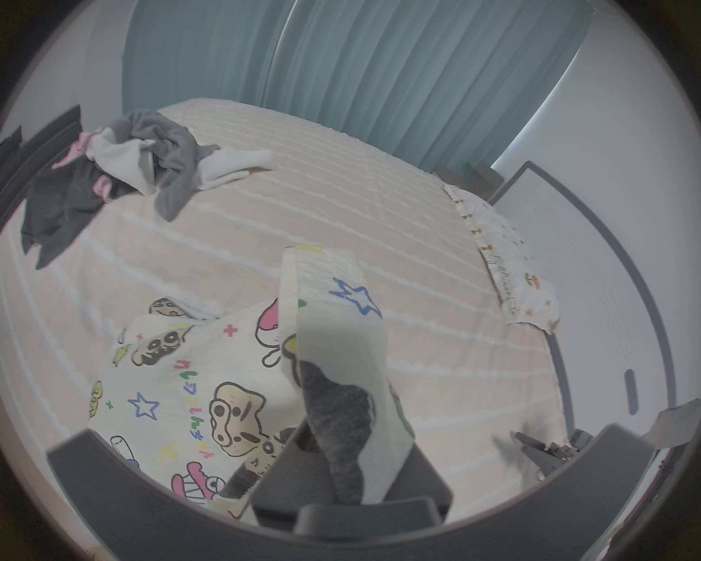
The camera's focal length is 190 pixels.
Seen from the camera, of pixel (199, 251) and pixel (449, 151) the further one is pixel (449, 151).
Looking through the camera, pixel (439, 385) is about 243 mm away.
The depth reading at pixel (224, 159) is 302 mm.
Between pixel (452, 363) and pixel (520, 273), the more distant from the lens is pixel (520, 273).
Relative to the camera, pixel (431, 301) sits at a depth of 337 mm.
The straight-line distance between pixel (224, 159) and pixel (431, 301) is 498 mm.
